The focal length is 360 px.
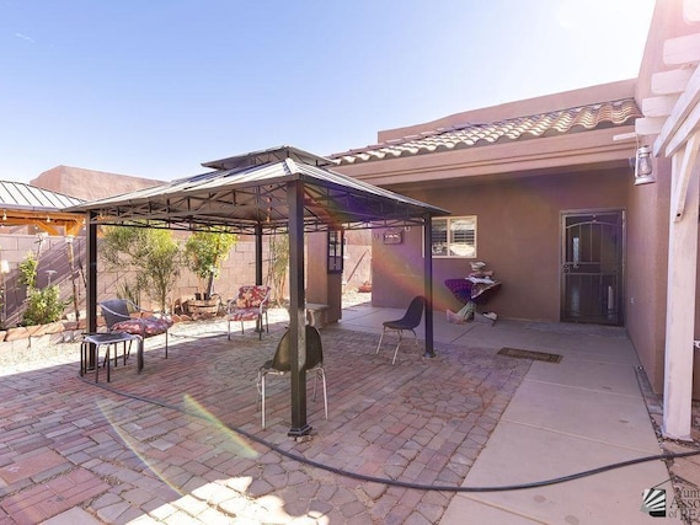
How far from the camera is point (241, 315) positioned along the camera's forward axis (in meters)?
6.41

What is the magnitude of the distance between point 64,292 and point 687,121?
9598 mm

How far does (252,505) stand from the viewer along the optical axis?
2211mm

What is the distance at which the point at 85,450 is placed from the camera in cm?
294

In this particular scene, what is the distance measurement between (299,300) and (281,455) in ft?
3.93

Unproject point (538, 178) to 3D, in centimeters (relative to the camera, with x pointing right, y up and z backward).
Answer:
(401, 178, -761)

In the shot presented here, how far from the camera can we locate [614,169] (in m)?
6.83

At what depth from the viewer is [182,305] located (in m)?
8.95

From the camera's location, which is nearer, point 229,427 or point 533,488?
point 533,488

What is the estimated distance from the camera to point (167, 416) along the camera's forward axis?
357 cm

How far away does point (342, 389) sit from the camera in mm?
4178

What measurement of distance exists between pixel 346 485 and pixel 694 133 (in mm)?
3448

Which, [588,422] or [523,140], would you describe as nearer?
[588,422]

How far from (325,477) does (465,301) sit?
6.22 m

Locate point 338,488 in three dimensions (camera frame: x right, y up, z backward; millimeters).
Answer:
(-68, -1465, -2366)

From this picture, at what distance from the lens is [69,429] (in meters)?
3.32

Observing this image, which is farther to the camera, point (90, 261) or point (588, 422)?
point (90, 261)

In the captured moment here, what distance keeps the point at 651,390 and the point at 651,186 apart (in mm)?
2308

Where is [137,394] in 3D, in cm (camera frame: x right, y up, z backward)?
(-236, -146, -414)

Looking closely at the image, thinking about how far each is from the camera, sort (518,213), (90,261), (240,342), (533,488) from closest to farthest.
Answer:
(533,488)
(90,261)
(240,342)
(518,213)

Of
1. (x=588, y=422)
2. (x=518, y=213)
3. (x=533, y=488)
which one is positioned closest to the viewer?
(x=533, y=488)

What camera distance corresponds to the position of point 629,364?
4729mm

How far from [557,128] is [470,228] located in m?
3.37
